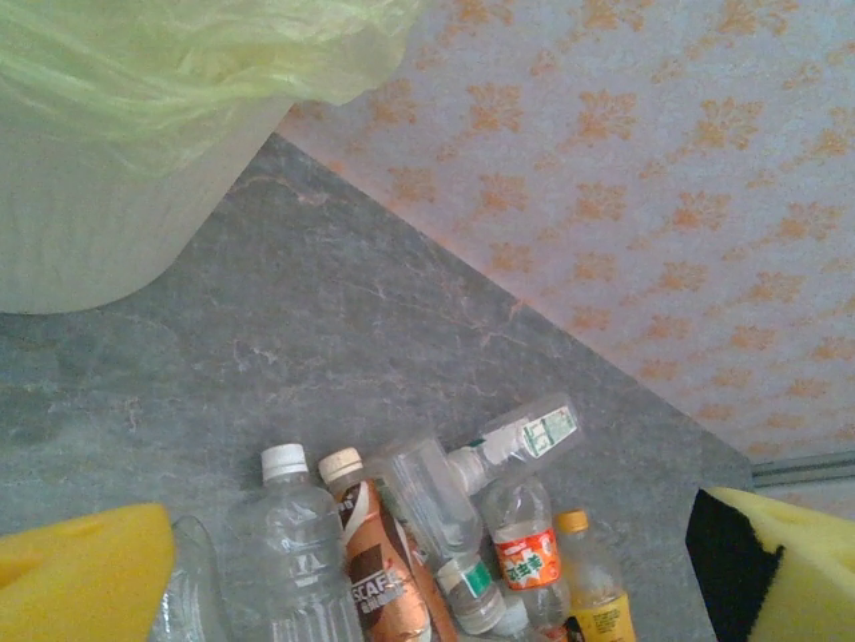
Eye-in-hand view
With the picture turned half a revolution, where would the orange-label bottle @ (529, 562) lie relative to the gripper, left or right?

left

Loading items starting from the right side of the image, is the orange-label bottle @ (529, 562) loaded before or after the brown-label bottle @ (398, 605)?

before

